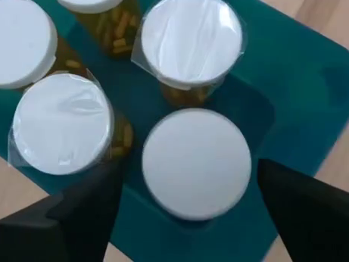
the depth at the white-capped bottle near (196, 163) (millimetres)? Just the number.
98
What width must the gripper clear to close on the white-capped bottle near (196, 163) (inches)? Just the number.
1.7
